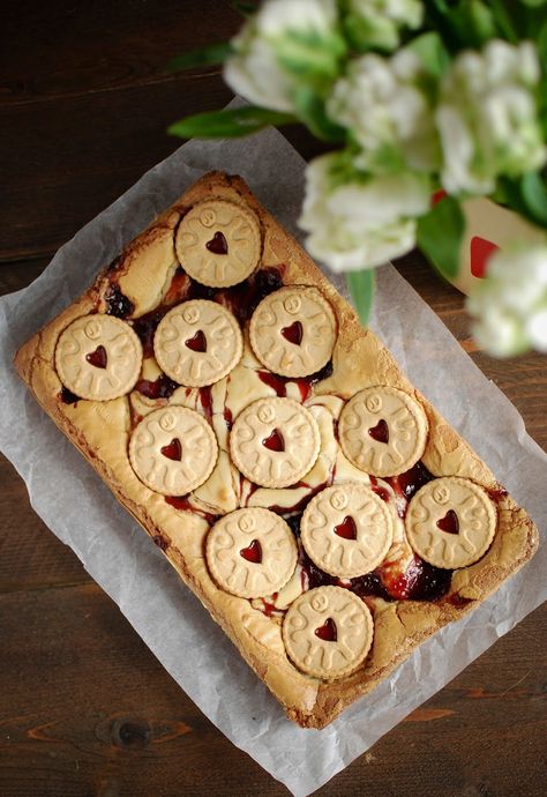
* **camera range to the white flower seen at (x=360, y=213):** 25.9 inches
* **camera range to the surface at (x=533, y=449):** 40.2 inches
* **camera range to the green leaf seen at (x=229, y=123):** 29.8 inches
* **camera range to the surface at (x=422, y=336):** 40.8 inches
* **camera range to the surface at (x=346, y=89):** 25.6 inches
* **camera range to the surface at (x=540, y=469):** 40.2 inches
